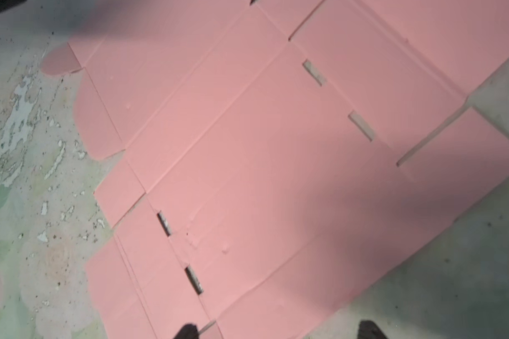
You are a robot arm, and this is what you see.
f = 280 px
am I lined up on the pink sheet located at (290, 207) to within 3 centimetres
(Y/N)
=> Y.
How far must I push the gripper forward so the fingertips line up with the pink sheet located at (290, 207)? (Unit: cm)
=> About 8.7 centimetres.
